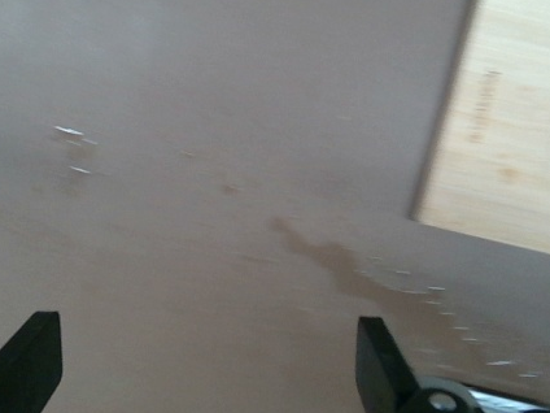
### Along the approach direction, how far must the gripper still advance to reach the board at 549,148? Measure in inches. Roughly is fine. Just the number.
12

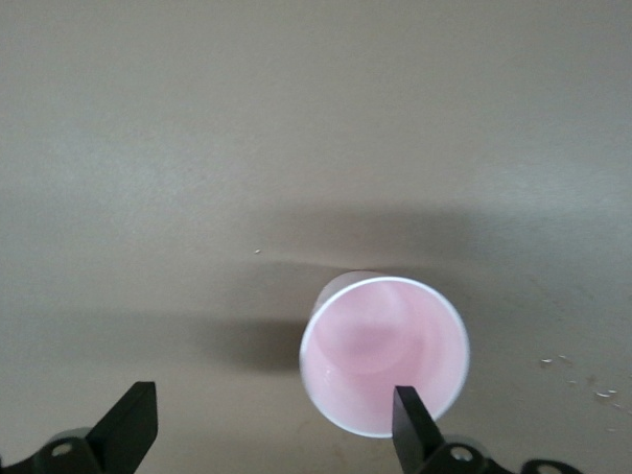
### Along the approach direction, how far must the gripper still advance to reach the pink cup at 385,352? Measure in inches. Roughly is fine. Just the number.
4

